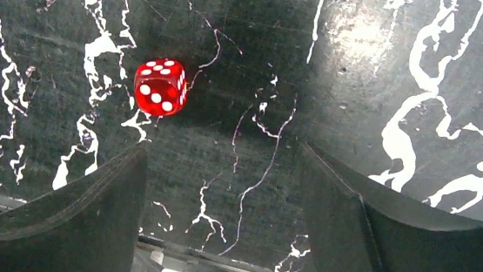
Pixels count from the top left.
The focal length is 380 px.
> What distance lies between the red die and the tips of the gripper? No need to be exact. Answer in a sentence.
The gap is 34 millimeters.
